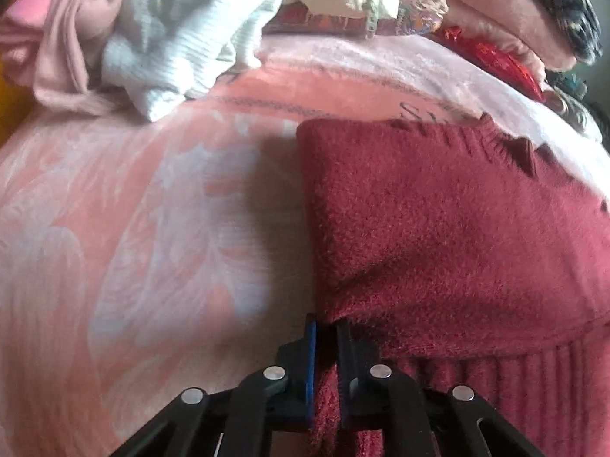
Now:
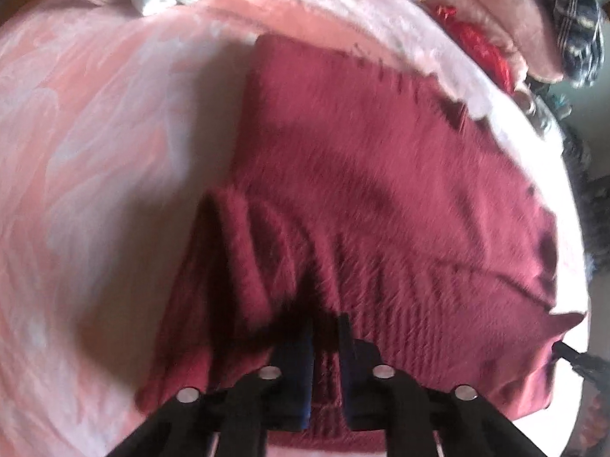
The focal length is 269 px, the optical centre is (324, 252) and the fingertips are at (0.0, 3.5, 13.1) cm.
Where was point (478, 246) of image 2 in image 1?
[587, 309]
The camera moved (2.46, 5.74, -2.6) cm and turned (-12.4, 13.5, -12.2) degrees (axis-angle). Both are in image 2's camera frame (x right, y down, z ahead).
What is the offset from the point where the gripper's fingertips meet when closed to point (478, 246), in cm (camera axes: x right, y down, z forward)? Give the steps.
Same point in image 1: (587, 309)
Lens distortion: too large to triangulate
Depth by eye ≈ 21.7 cm
Right of the camera ≈ 14.2 cm
Down from the camera ≈ -0.5 cm
From the fingertips = (right, down, depth) - fingertips = (14.2, -0.5, 21.7) - (0.0, 3.5, 13.1) = (14.2, -4.0, 8.6) cm
Would the fingertips close on that exact spot? no
